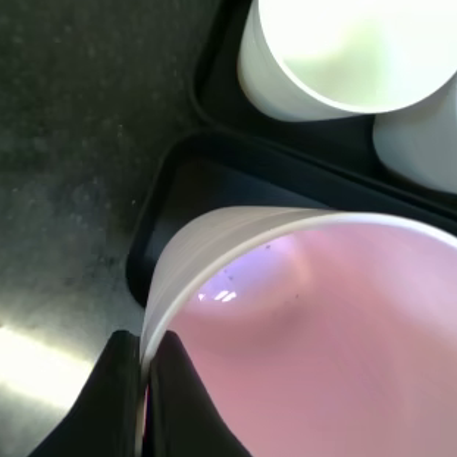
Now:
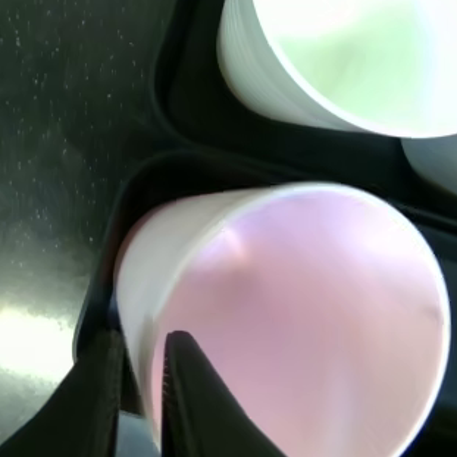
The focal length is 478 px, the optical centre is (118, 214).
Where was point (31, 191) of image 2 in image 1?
[92, 163]
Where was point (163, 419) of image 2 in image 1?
on the gripper
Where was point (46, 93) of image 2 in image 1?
[109, 91]
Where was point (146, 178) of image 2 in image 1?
[179, 158]
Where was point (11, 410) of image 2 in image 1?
[61, 334]
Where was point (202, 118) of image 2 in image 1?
[224, 116]
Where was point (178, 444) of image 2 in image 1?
on the gripper
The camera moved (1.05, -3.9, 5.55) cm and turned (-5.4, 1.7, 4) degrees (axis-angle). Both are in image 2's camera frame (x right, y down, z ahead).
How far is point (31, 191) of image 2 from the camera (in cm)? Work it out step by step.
Match in image 1: (92, 163)
Lens distortion: small
Corrected for the turn = (92, 163) rotated by (5.4, -1.7, -4) degrees = (72, 119)
Disparity in y = 119 - 191 = -72 px
Pixels from centre = 119 - 214 = -95 px
Depth = (focal length * move down - pixels from centre * move ahead) / disparity = (478 * (-3.9) - (-95) * 5.55) / (-72) = (-1864.2 - (-527.25)) / (-72) = -1336.95 / (-72) = 18.6 cm
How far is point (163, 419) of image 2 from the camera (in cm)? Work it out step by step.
Match in image 1: it moves with the camera, so can't triangulate
Estimated depth: about 6.8 cm
